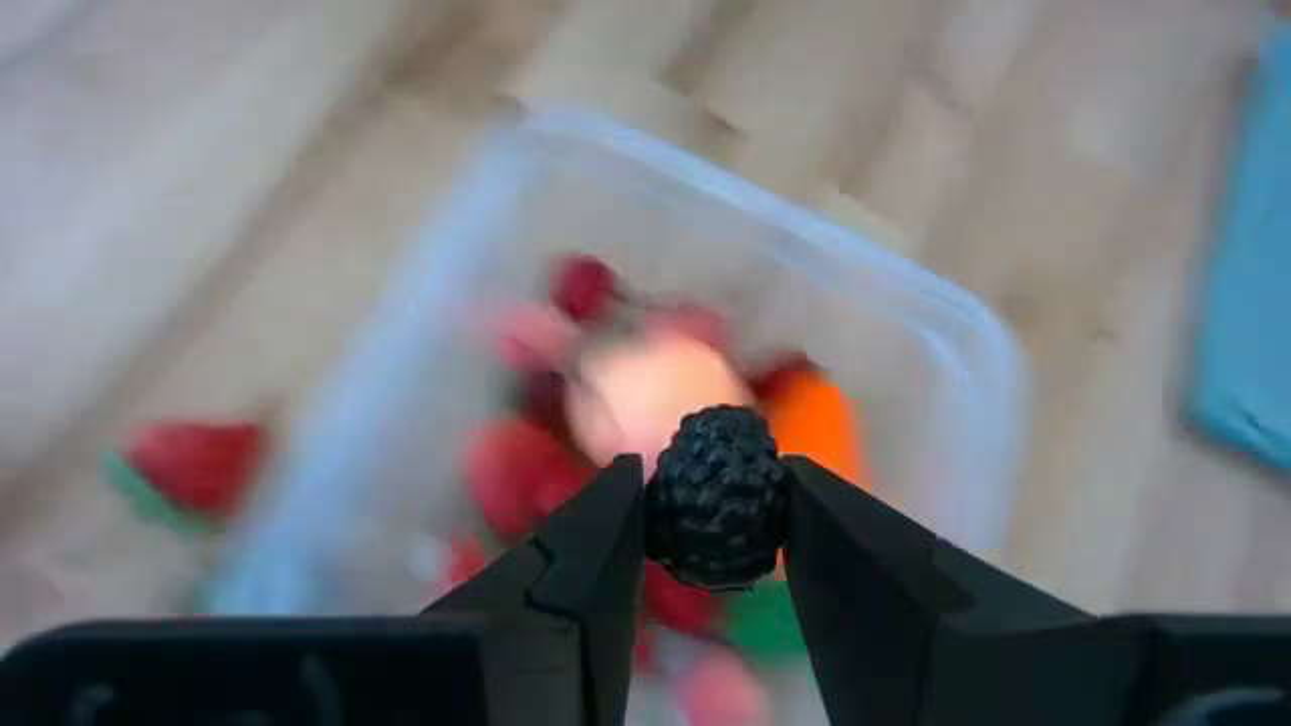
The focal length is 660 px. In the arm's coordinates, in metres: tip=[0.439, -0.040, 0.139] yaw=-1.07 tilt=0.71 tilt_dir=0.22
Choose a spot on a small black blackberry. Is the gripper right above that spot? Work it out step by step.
Small black blackberry: at (715, 495)
Spot straight below the gripper: (711, 484)
Error right in the picture: about -0.003 m
Error up in the picture: about -0.003 m
Picture right, in the arm's axes = (cos(yaw), sin(yaw)) = (cos(-1.07), sin(-1.07)) = (0.480, -0.877)
Picture up, in the arm's axes = (-sin(yaw), cos(yaw)) = (0.877, 0.480)
Move = error right * picture right + error up * picture up = -0.003 * (0.480, -0.877) + (-0.003) * (0.877, 0.480) = (-0.004, 0.001) m
Target = tip + move = (0.439, -0.040) + (-0.004, 0.001) = (0.435, -0.039) m
Length of the move = sqrt((-0.004)^2 + 0.001^2) = 0.004 m
Lined up (within 0.02 m)? 0.004 < 0.02, so yes
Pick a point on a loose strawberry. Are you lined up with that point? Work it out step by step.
Loose strawberry: at (194, 462)
Spot straight below the gripper: (711, 484)
Error right in the picture: about -0.123 m
Error up in the picture: about 0.018 m
Picture right, in the arm's axes = (cos(yaw), sin(yaw)) = (cos(-1.07), sin(-1.07)) = (0.480, -0.877)
Picture up, in the arm's axes = (-sin(yaw), cos(yaw)) = (0.877, 0.480)
Move = error right * picture right + error up * picture up = -0.123 * (0.480, -0.877) + 0.018 * (0.877, 0.480) = (-0.043, 0.117) m
Target = tip + move = (0.439, -0.040) + (-0.043, 0.117) = (0.396, 0.077) m
Length of the move = sqrt((-0.043)^2 + 0.117^2) = 0.125 m
Lined up (within 0.02 m)? 0.125 >= 0.02, so no
